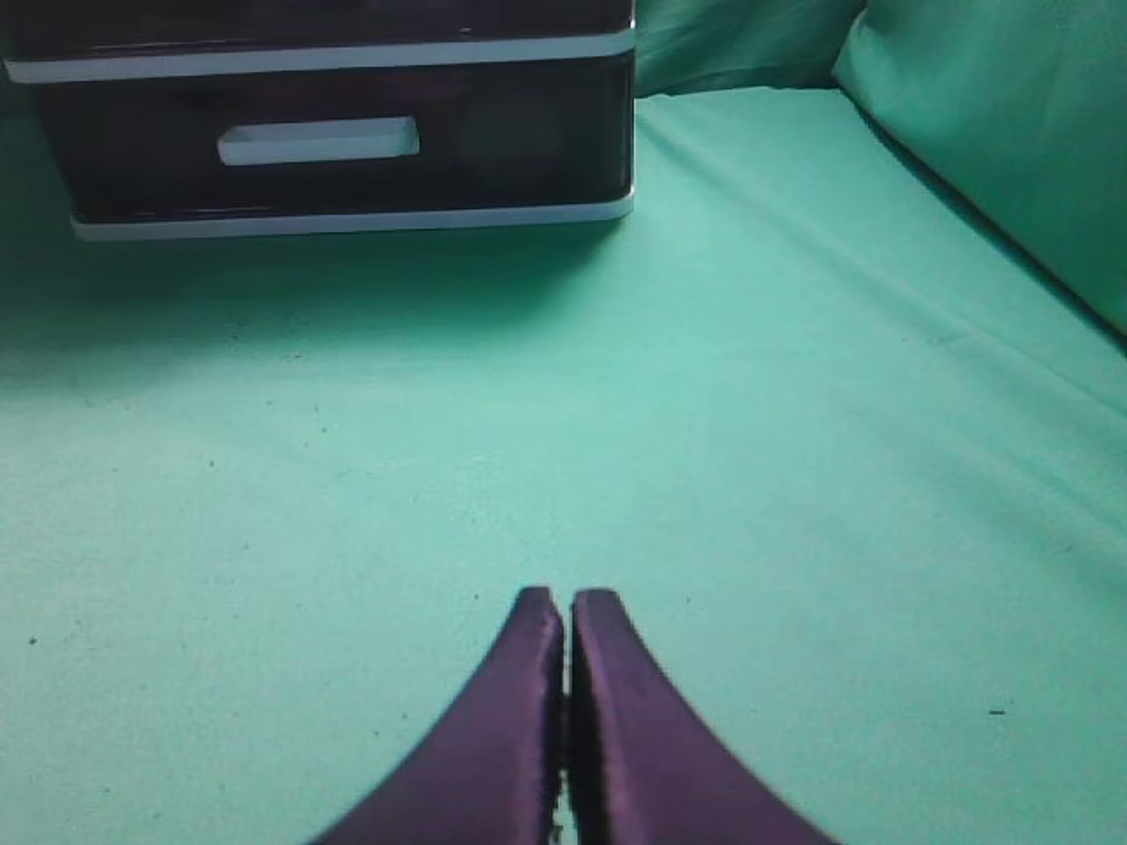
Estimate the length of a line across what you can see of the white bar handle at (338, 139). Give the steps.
True size ≈ 10.0 cm
Opposite edges: (218, 146), (417, 136)
Size in pixels = √((417 − 218)² + (146 − 136)²) = 199 px
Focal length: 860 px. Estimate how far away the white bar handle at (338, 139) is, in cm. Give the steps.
Depth = focal length × true size / size in pixels = 860 × 10.0 / 199 = 43.2 cm
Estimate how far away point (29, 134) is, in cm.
65.1
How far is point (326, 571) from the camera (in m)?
0.295
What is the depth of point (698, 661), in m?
0.257
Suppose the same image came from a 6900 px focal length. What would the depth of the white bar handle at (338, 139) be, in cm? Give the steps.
Depth = focal length × true size / size in pixels = 6900 × 10.0 / 199 = 346.7 cm
